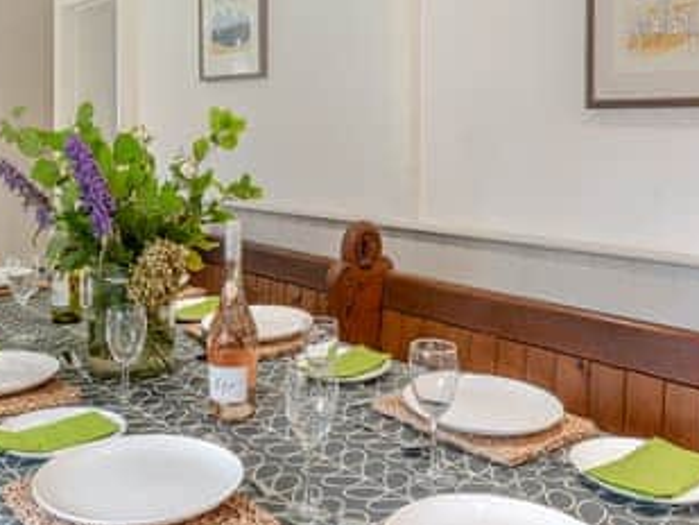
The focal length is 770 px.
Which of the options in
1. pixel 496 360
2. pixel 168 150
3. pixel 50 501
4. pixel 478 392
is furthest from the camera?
pixel 168 150

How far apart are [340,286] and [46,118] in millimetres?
3539

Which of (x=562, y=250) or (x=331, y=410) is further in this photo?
(x=562, y=250)

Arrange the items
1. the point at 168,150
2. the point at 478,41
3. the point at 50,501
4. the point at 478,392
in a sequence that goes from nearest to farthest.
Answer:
1. the point at 50,501
2. the point at 478,392
3. the point at 478,41
4. the point at 168,150

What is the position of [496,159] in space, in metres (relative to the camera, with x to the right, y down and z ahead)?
(0.42, -0.31, 2.27)

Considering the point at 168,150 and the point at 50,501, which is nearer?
the point at 50,501

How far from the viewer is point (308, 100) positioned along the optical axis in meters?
2.85

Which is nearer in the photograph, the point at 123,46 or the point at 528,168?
the point at 528,168

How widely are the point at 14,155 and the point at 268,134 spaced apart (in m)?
2.27

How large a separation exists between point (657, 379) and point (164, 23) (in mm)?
2865

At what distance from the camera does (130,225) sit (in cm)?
150

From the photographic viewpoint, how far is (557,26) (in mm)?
2074

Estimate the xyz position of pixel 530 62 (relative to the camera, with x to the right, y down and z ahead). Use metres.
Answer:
(0.50, -0.56, 2.15)

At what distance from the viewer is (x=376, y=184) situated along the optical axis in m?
2.63

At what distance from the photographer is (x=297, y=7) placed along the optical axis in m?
2.84

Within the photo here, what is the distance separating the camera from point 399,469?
1.18 m

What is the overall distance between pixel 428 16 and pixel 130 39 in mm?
2044

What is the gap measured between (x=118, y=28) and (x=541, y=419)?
3.32m

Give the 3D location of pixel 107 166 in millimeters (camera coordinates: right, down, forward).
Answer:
(-485, -193, 1498)

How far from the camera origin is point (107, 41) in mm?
4628

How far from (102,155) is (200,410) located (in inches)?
21.4

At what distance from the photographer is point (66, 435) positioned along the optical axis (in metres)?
1.19

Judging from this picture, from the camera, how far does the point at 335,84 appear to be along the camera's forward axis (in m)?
2.73
